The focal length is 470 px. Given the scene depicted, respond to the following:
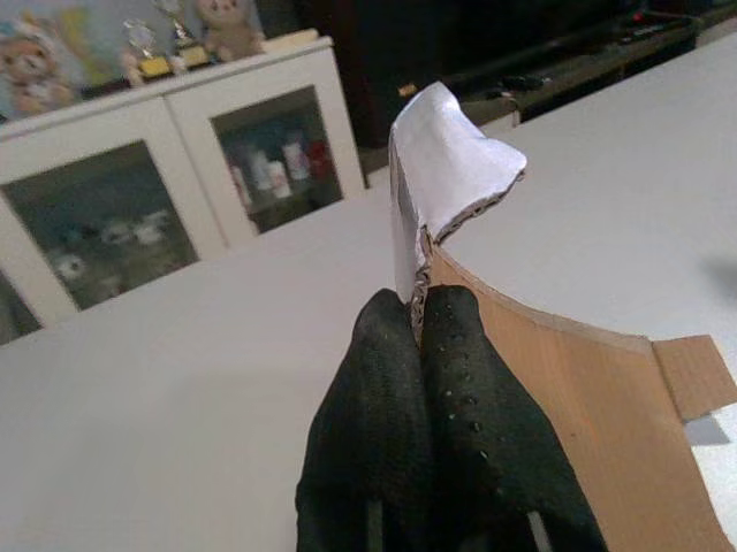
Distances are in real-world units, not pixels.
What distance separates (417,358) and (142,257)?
975 millimetres

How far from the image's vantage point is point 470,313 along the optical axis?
8.2 centimetres

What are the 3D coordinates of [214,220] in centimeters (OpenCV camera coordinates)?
(-31.4, -11.4, 93.1)

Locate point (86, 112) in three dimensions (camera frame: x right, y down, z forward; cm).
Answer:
(-47.9, -27.8, 78.1)

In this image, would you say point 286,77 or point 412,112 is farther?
point 286,77

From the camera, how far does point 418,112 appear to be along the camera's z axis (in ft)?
0.39

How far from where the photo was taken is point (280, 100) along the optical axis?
930 millimetres

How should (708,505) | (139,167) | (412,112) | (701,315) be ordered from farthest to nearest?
(139,167), (701,315), (708,505), (412,112)

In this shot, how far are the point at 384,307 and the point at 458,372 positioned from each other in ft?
0.06

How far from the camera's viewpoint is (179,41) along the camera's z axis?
1.02 metres

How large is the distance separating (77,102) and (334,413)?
111.9 cm

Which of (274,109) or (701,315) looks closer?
(701,315)

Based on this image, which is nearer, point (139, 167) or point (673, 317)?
point (673, 317)

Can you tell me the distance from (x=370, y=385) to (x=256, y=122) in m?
0.95

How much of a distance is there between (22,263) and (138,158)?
0.27 m

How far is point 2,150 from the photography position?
0.74m

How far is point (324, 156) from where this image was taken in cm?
103.1

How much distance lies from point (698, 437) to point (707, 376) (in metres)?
0.04

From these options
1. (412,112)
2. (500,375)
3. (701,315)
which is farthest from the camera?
(701,315)

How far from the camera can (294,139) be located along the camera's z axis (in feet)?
3.26

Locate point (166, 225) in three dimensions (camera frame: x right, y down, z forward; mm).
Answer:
(-404, -101, 918)

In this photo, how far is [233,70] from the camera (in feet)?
2.83

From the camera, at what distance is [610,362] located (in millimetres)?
224
